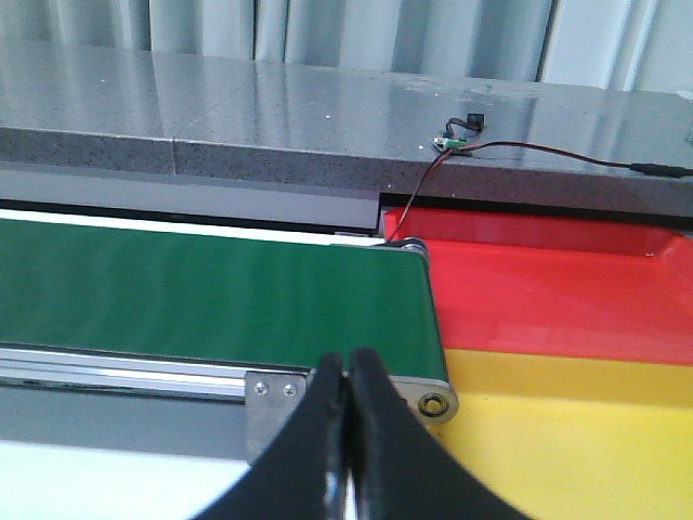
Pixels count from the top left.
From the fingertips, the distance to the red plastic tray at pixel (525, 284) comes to 17.6 in.
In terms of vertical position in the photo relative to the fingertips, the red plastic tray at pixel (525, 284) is further up.
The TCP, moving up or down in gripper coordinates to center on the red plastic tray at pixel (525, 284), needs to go 5.8 in down.
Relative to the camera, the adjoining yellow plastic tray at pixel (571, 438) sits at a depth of 13.6 in.
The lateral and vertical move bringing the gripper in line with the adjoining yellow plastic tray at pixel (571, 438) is 5.6 in to the right and 6.5 in down.
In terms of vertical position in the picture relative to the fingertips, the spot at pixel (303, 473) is further down.
